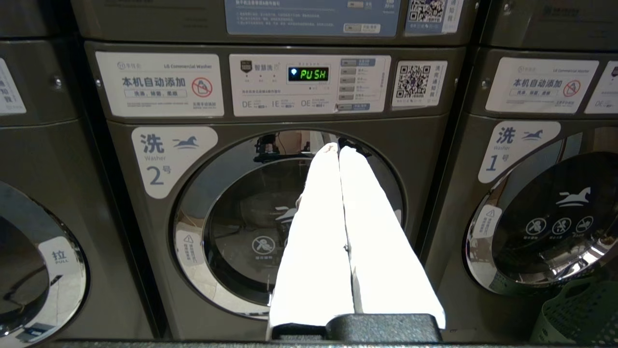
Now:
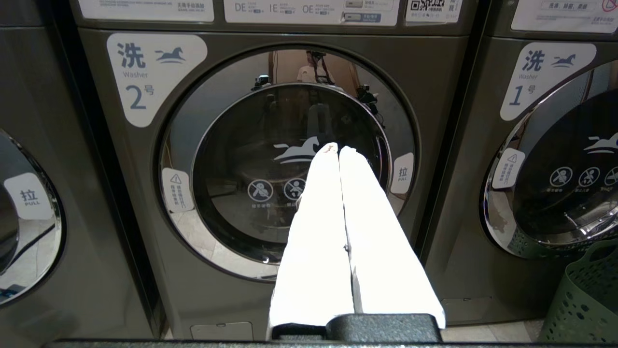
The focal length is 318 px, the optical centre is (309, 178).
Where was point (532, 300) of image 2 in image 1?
[514, 331]
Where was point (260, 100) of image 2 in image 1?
[263, 173]
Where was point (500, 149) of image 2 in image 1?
[479, 206]
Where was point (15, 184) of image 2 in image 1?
[48, 247]
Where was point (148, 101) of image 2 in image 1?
[166, 178]
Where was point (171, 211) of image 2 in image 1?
[184, 266]
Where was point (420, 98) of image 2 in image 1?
[406, 166]
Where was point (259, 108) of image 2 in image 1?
[262, 179]
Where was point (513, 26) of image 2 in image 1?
[487, 107]
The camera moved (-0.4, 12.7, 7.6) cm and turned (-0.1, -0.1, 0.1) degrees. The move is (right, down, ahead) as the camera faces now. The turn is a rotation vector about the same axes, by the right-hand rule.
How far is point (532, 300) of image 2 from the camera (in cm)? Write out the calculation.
Same point in image 1: (514, 331)
Lens distortion: small
With the camera's turn undone = (514, 331) rotated by (0.1, 0.1, -0.1) degrees = (515, 330)
Shift in y = 330 - 300 = 30 px
Pixels from centre = 330 - 178 = 152 px
Depth = (focal length * move down - pixels from centre * move ahead) / shift = (318 * 12.7 - 152 * 7.6) / 30 = (4038.6 - 1155.2) / 30 = 2883.4 / 30 = 96.1 cm
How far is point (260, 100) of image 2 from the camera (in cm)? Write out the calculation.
Same point in image 1: (263, 173)
Lens distortion: small
With the camera's turn undone = (263, 173) rotated by (0.1, 0.1, -0.1) degrees = (264, 173)
Shift in y = 173 - 100 = 73 px
Pixels from centre = 173 - 178 = -5 px
Depth = (focal length * move down - pixels from centre * move ahead) / shift = (318 * 12.7 - (-5) * 7.6) / 73 = (4038.6 - (-38)) / 73 = 4076.6 / 73 = 55.8 cm
